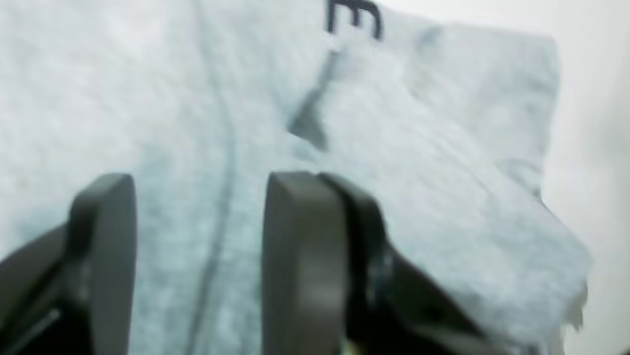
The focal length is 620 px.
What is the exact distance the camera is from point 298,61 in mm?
221

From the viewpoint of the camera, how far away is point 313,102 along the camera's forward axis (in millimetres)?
222

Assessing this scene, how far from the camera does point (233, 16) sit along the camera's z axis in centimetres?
20.1

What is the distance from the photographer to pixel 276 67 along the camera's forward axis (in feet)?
0.699

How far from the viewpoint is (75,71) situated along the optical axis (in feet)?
0.529

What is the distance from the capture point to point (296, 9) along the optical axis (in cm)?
22.4

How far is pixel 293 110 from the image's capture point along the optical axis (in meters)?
0.217
